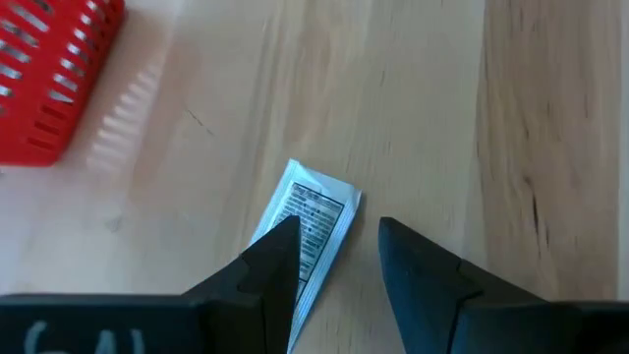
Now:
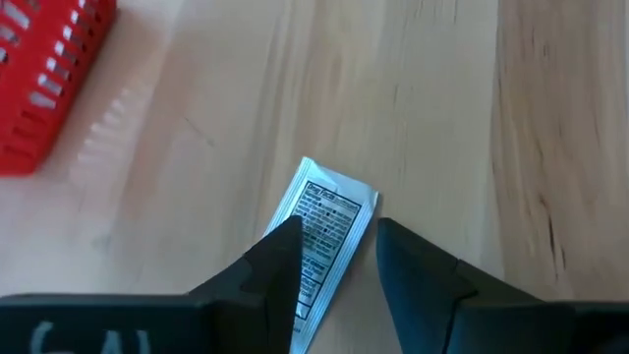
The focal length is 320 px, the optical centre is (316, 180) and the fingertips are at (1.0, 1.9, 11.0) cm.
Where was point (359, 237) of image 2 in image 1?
[342, 236]
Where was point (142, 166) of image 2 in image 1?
[147, 157]
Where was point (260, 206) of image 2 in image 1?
[251, 200]
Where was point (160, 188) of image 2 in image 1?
[163, 179]
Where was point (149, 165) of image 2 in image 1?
[154, 157]
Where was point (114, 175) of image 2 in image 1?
[123, 164]
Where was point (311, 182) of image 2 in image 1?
[296, 183]
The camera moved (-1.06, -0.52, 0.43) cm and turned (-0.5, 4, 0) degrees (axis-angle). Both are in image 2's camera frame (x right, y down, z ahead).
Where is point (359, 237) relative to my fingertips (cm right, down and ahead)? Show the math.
In image 1: (342, 236)
Lens distortion: small
Without the rotation = (342, 236) rotated by (0.5, -4, 0) degrees = (320, 233)
Parallax in x = 320 - 359 = -39 px
Pixels from centre = 320 - 316 = 4 px
Depth = (focal length × move right - pixels from centre × move ahead) / parallax = (320 × (-1.06) - 4 × 0.43) / (-39) = (-339.2 - 1.72) / (-39) = -340.92 / (-39) = 8.7 cm
Right of the camera = (x - centre x) × depth / focal length = (359 - 316) × 8.7 / 320 = 1.2 cm
Down from the camera = (y - centre y) × depth / focal length = (237 - 180) × 8.7 / 320 = 1.5 cm
From the fingertips = (right, down, depth) - fingertips = (1.2, 1.5, 8.7) - (1.0, 1.9, 11.0) = (0.2, -0.4, -2.3) cm
Between the fingers? maybe
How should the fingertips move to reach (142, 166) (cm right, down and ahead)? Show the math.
In image 1: (147, 157)
Lens distortion: small
Without the rotation = (147, 157) rotated by (0.5, -4, 0) degrees = (117, 153)
Parallax in x = 117 - 142 = -25 px
Pixels from centre = 117 - 316 = -199 px
Depth = (focal length × move right - pixels from centre × move ahead) / parallax = (320 × (-1.06) - (-199) × 0.43) / (-25) = (-339.2 - (-85.57)) / (-25) = -253.63 / (-25) = 10.1 cm
Right of the camera = (x - centre x) × depth / focal length = (142 - 316) × 10.1 / 320 = -5.5 cm
Down from the camera = (y - centre y) × depth / focal length = (166 - 180) × 10.1 / 320 = -0.4 cm
From the fingertips = (right, down, depth) - fingertips = (-5.5, -0.4, 10.1) - (1.0, 1.9, 11.0) = (-6.5, -2.3, -0.9) cm
Between the fingers? no
